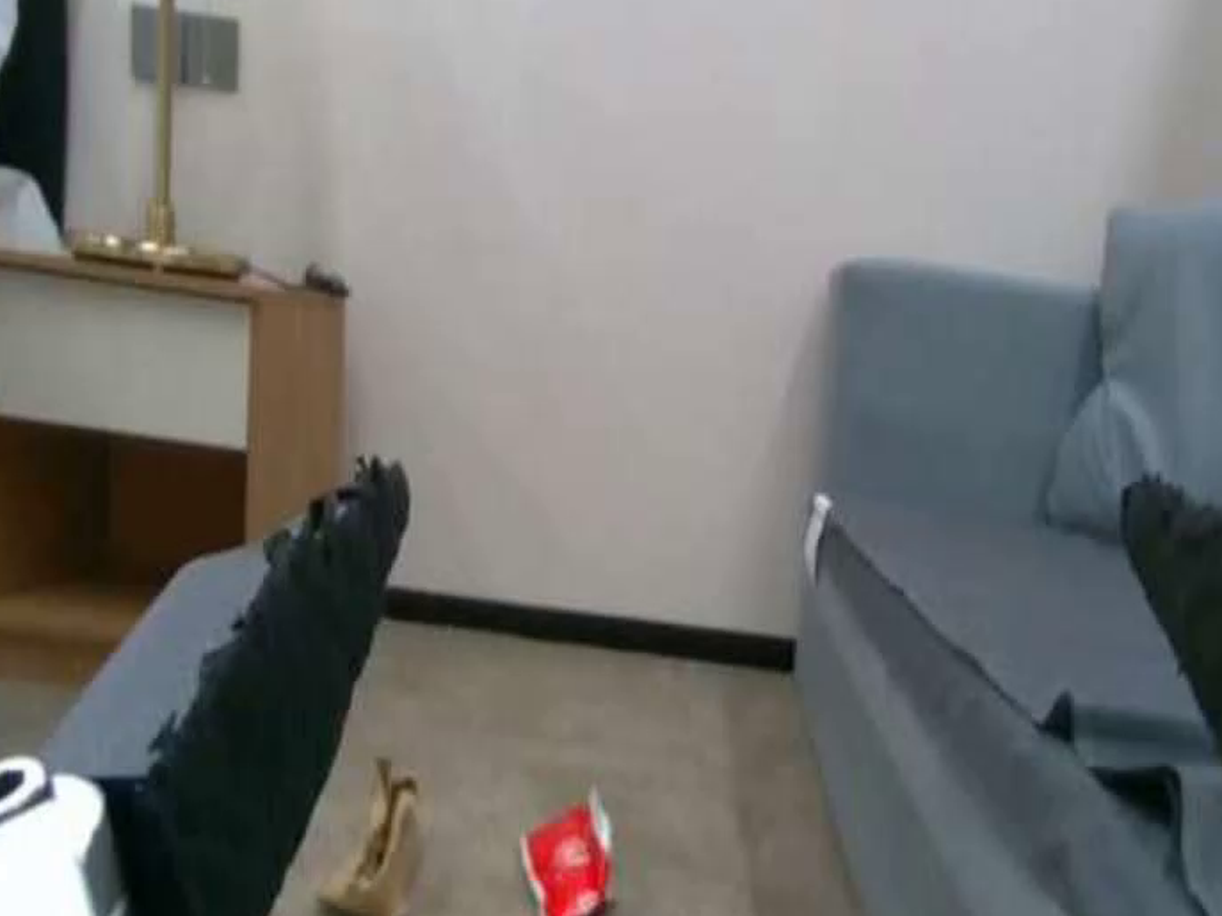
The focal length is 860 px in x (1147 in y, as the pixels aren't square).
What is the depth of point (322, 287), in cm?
136.4
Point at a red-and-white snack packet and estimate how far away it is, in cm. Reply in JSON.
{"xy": [568, 854], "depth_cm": 92.2}
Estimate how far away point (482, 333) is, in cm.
151.9
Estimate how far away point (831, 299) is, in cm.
146.5
